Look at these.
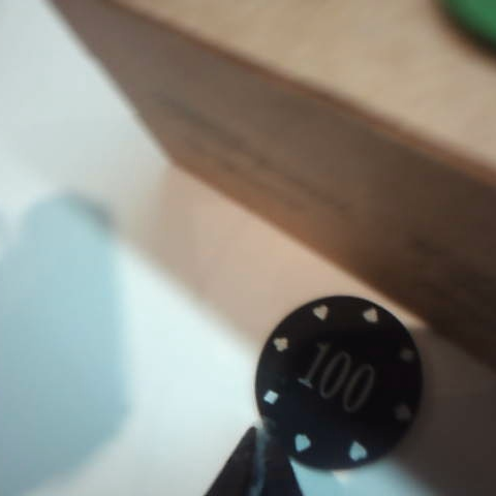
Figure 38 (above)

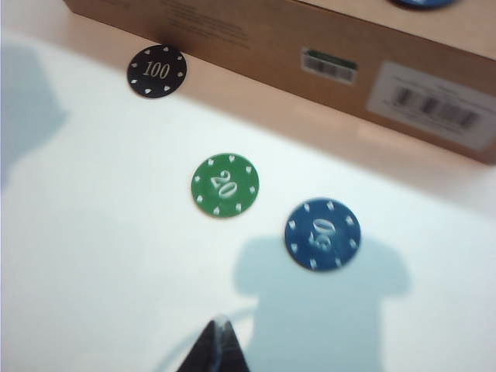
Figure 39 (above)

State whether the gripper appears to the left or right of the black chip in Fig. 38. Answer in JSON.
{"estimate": "left"}

